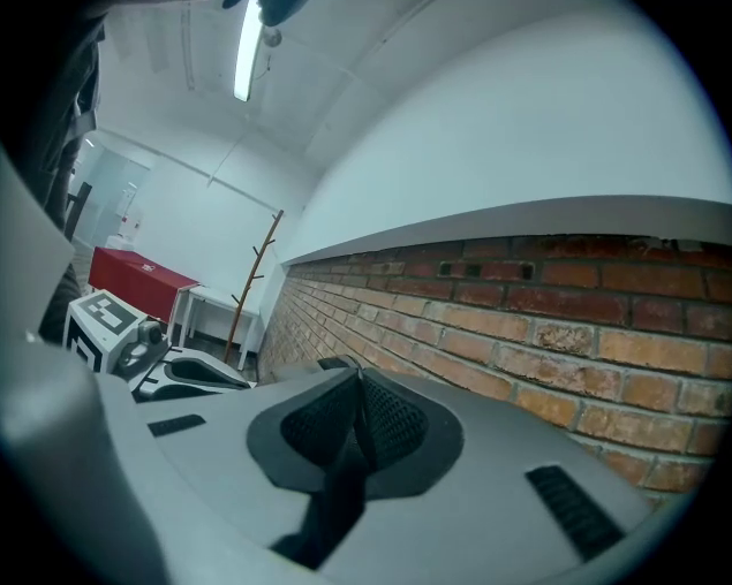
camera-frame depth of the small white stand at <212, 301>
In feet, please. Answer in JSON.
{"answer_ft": 4.9}
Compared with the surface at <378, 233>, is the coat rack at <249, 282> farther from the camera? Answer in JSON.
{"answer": true}
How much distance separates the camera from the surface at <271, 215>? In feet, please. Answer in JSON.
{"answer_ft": 7.3}
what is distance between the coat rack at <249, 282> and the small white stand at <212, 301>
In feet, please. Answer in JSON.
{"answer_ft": 2.7}
